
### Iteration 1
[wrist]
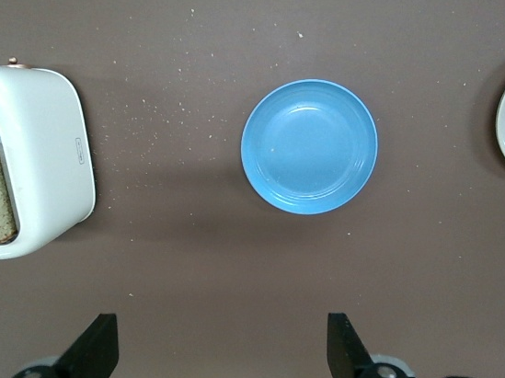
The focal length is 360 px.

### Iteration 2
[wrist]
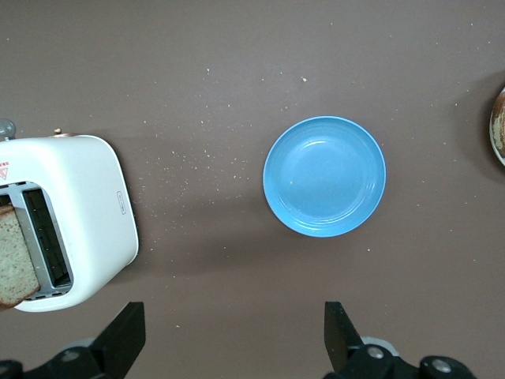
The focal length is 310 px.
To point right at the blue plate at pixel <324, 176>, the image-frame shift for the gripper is up.
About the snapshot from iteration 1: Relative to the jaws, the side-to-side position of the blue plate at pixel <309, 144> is 103 mm right.
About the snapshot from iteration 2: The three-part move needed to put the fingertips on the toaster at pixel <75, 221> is 211 mm left, 8 mm up and 212 mm forward.
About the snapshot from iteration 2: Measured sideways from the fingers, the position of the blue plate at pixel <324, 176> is 125 mm right.
